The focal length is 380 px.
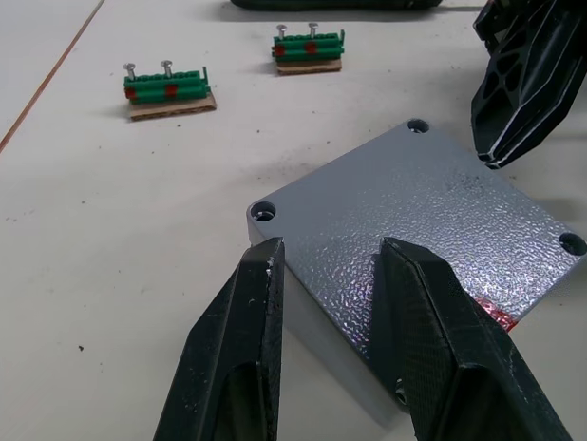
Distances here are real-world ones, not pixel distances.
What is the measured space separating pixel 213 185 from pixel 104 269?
0.210 ft

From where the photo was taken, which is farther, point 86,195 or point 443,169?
point 86,195

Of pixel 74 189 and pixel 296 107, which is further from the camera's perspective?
pixel 296 107

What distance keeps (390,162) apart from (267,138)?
0.105 metres

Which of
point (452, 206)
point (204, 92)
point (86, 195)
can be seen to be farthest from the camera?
point (204, 92)

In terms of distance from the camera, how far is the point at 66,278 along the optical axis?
16.0cm

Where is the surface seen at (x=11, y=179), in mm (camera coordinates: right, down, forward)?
(-147, -22, 194)

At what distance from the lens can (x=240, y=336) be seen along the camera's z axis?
0.063m

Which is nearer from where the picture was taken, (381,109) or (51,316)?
(51,316)

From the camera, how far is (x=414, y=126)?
13.6 centimetres

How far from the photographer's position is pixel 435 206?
0.113m

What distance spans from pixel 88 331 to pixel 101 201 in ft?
0.219

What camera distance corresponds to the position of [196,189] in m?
0.191

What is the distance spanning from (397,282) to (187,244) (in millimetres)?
111

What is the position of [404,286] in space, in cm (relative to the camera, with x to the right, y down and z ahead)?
(2.5, 1.5, 8.2)

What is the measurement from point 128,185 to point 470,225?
161mm

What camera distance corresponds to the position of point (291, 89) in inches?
9.48

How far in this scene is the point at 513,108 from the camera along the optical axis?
134 mm

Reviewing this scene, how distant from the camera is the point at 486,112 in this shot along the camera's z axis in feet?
0.481

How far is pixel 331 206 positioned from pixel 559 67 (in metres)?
0.097

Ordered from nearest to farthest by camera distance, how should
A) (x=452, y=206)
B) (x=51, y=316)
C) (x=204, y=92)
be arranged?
(x=452, y=206)
(x=51, y=316)
(x=204, y=92)

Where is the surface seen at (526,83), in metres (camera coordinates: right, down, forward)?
(0.083, -0.049, 0.131)

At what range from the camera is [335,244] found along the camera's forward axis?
0.106m
